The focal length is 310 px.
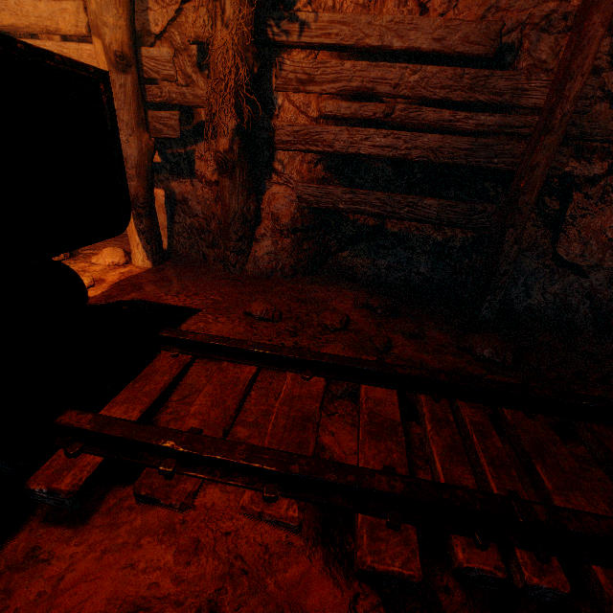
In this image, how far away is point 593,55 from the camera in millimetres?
2186

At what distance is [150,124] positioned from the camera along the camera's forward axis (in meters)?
3.12

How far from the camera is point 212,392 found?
5.26ft

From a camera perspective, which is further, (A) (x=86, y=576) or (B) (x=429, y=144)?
(B) (x=429, y=144)

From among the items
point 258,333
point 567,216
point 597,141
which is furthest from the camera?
point 567,216

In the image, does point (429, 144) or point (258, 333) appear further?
point (429, 144)

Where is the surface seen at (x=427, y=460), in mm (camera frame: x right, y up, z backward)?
(570, -723, -1441)

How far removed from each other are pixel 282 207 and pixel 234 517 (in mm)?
2746

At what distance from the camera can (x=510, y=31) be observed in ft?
8.34

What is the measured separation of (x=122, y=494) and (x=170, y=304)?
1518mm

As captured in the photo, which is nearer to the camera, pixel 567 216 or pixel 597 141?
pixel 597 141

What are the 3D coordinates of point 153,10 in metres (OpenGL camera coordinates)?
(-1.46, 2.82, -2.92)

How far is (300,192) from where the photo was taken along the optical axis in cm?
317

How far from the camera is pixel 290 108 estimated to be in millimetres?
2916

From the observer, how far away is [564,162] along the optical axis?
269 cm

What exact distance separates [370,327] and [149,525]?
6.94 ft

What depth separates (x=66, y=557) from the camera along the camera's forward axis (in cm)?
105

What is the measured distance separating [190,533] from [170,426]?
23.3 inches

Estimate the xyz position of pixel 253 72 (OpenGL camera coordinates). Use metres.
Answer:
(-0.45, 2.00, -2.61)

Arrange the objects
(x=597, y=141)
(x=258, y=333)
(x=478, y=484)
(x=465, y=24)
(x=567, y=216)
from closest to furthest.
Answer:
(x=478, y=484) < (x=258, y=333) < (x=465, y=24) < (x=597, y=141) < (x=567, y=216)

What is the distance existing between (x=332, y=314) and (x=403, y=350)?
650mm

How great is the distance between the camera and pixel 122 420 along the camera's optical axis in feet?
4.21

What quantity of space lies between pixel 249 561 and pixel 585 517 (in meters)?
1.15
